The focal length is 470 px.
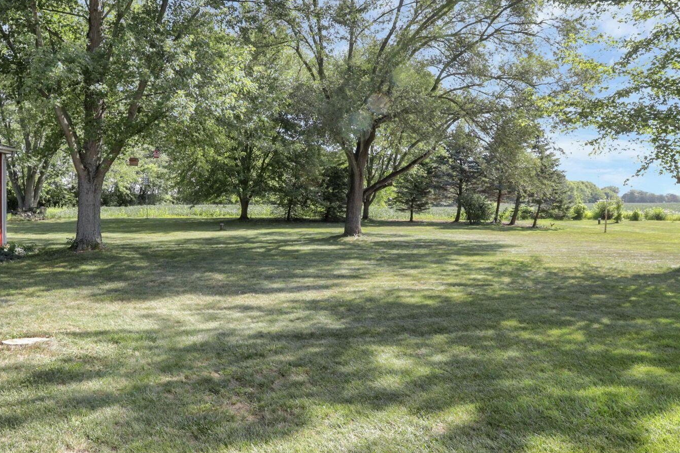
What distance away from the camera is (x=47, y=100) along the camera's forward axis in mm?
8707

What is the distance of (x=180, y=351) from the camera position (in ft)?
13.9

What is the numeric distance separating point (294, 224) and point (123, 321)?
2085cm

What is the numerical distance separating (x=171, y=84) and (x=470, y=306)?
22.3ft

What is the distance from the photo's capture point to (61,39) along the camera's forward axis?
388 inches

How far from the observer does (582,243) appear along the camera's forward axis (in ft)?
57.9

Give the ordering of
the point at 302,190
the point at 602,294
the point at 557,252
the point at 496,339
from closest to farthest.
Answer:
the point at 496,339 < the point at 602,294 < the point at 557,252 < the point at 302,190

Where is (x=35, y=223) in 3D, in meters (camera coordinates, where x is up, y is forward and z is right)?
(0.14, 23.46, -16.41)

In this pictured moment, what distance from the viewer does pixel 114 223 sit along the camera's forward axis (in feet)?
79.2

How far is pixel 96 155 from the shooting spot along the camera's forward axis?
1122 centimetres

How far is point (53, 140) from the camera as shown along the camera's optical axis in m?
14.4

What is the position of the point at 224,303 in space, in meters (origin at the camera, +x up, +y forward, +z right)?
(-1.06, 6.39, -1.62)

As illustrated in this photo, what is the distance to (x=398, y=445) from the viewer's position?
2.73m

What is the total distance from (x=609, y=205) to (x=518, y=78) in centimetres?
2578

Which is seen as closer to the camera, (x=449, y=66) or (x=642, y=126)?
(x=642, y=126)

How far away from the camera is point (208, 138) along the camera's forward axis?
1337 cm

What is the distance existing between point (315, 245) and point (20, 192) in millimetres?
24661

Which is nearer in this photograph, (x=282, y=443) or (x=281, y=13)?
(x=282, y=443)

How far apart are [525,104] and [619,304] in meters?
9.35

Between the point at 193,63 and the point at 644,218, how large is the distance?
42963 mm

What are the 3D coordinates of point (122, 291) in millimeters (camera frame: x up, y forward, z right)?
(-1000, 6941, -3373)

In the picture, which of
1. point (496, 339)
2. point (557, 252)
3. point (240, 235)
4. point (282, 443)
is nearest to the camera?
point (282, 443)

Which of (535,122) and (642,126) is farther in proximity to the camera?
(535,122)
